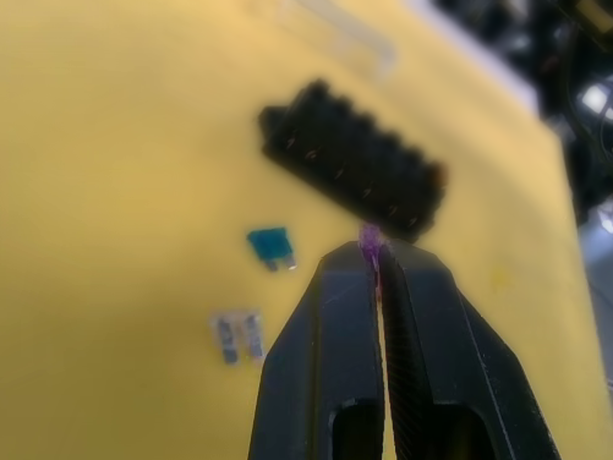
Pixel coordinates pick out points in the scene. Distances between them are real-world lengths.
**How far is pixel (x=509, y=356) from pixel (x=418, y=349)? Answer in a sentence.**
A string stretched from pixel (x=509, y=356) to pixel (x=418, y=349) would measure 0.013 m.

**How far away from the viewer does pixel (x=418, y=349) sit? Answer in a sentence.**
The camera sees pixel (x=418, y=349) at a depth of 0.064 m.

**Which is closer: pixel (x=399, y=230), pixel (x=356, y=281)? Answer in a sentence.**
Between pixel (x=399, y=230) and pixel (x=356, y=281), the one closer to the camera is pixel (x=356, y=281).

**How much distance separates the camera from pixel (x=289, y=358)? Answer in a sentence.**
The distance between the lens and pixel (x=289, y=358) is 0.065 m.

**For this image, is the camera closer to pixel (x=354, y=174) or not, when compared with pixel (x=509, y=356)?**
No

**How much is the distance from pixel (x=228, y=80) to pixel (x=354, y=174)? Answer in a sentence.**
distance from pixel (x=228, y=80) to pixel (x=354, y=174) is roughly 0.093 m

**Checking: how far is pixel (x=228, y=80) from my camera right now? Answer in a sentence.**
Pixel (x=228, y=80) is at a depth of 0.274 m.

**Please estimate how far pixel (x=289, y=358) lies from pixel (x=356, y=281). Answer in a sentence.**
As the crow flies, pixel (x=289, y=358) to pixel (x=356, y=281) is 0.016 m.

